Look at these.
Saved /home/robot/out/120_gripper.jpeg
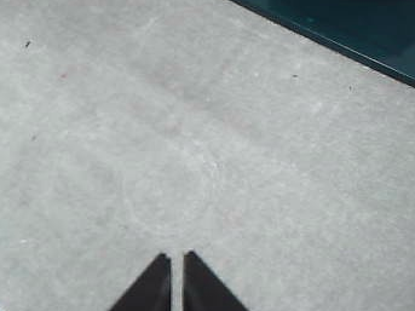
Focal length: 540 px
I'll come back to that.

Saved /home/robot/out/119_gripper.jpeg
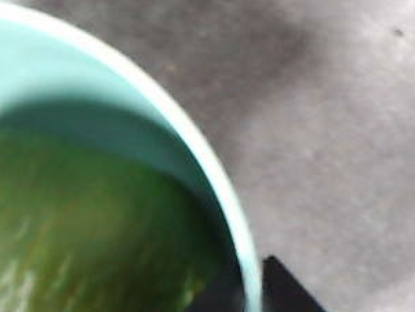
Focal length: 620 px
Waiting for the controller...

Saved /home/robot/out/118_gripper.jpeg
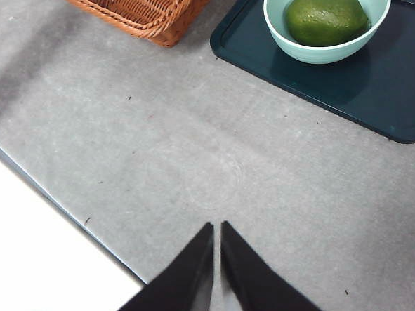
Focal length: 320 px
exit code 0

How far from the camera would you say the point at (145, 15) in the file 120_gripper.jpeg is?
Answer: As far as I can tell, the point at (145, 15) in the file 120_gripper.jpeg is 38.7 centimeters from the camera.
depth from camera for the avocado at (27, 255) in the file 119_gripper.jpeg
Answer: The camera sees the avocado at (27, 255) in the file 119_gripper.jpeg at a depth of 11.3 centimeters.
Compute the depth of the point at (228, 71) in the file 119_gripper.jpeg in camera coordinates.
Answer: Looking through the camera, the point at (228, 71) in the file 119_gripper.jpeg is about 15.6 centimeters away.
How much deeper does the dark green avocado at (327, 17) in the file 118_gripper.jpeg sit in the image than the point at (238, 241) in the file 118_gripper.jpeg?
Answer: The additional distance from the camera to the dark green avocado at (327, 17) in the file 118_gripper.jpeg, beyond the point at (238, 241) in the file 118_gripper.jpeg, is 21.1 centimeters.
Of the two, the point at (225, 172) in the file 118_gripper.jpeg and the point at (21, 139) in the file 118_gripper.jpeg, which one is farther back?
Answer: As for the point at (225, 172) in the file 118_gripper.jpeg and the point at (21, 139) in the file 118_gripper.jpeg, the farther away is the point at (21, 139) in the file 118_gripper.jpeg.
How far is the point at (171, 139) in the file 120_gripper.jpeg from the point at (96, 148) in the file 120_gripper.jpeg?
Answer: The straight-line distance between the point at (171, 139) in the file 120_gripper.jpeg and the point at (96, 148) in the file 120_gripper.jpeg is 5.1 centimeters.
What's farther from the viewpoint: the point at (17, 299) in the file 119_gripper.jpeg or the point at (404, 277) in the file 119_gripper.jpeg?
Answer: Between the point at (17, 299) in the file 119_gripper.jpeg and the point at (404, 277) in the file 119_gripper.jpeg, the more distant from the lens is the point at (404, 277) in the file 119_gripper.jpeg.
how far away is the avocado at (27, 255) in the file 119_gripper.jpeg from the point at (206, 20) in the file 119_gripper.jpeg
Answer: The distance from the point at (206, 20) in the file 119_gripper.jpeg to the avocado at (27, 255) in the file 119_gripper.jpeg is 7.3 centimeters.
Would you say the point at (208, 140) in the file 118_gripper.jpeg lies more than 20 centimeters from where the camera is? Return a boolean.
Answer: True
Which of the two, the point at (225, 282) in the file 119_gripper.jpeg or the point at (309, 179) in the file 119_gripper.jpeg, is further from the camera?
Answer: From the camera's viewpoint, the farther of the point at (225, 282) in the file 119_gripper.jpeg and the point at (309, 179) in the file 119_gripper.jpeg is the point at (309, 179) in the file 119_gripper.jpeg.
